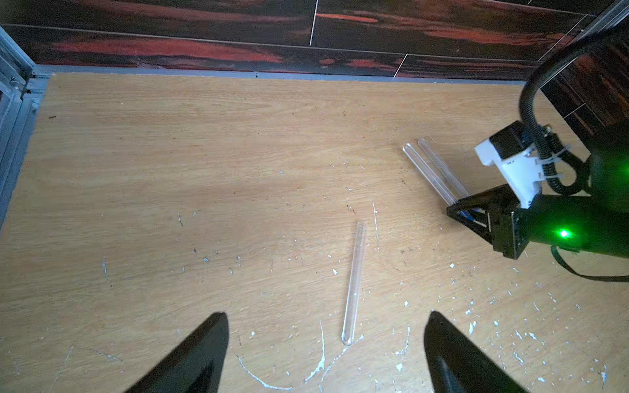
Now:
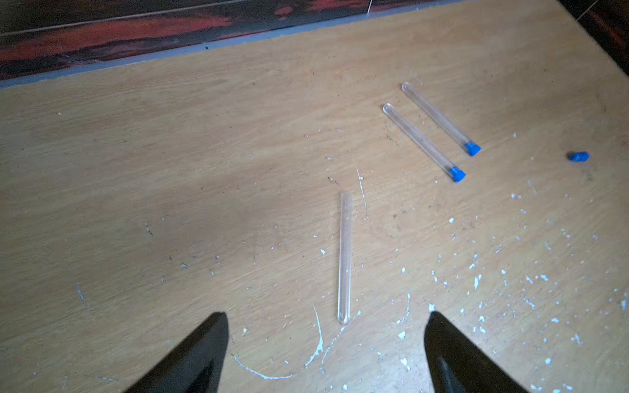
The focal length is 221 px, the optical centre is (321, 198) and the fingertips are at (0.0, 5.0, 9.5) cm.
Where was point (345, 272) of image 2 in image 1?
[353, 295]
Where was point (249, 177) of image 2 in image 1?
[277, 191]
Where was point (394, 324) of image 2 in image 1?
[393, 354]
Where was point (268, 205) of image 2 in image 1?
[291, 219]
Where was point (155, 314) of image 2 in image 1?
[171, 301]
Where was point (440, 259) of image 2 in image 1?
[440, 300]
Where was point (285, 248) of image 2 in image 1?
[301, 261]
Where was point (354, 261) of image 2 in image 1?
[362, 286]
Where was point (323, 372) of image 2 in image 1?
[321, 390]
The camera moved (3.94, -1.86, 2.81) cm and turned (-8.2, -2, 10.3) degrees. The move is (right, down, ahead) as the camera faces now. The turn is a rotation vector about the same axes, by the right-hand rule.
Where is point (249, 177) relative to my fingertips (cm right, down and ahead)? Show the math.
In image 1: (277, 191)
Lens distortion: small
Without the rotation = (277, 191) rotated by (8.2, 2, -10.3) degrees = (281, 167)
Disparity in x = 281 - 249 = 32 px
Pixels from centre = 281 - 321 = -40 px
Depth = (focal length · move right - pixels from centre · move ahead) / disparity = (221 · 3.94 - (-40) · 2.81) / 32 = (870.74 - (-112.4)) / 32 = 983.14 / 32 = 30.7 cm
Right of the camera ≈ -10.2 cm
Down from the camera ≈ -2.8 cm
From the fingertips = (right, down, depth) - fingertips = (-10.2, -2.8, 30.7) - (0.0, 5.0, 9.5) = (-10.2, -7.8, 21.2) cm
Between the fingers? no
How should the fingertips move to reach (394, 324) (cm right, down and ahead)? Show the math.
In image 1: (393, 354)
Lens distortion: small
Without the rotation = (393, 354) rotated by (8.2, 2, -10.3) degrees = (418, 298)
Disparity in y = 298 - 324 = -26 px
Pixels from centre = 298 - 198 = 100 px
Depth = (focal length · move down - pixels from centre · move ahead) / disparity = (221 · (-1.86) - 100 · 2.81) / (-26) = (-411.06 - 281) / (-26) = -692.06 / (-26) = 26.6 cm
Right of the camera ≈ 8.7 cm
Down from the camera ≈ 14.1 cm
From the fingertips = (right, down, depth) - fingertips = (8.7, 14.1, 26.6) - (0.0, 5.0, 9.5) = (8.7, 9.1, 17.1) cm
Between the fingers? no
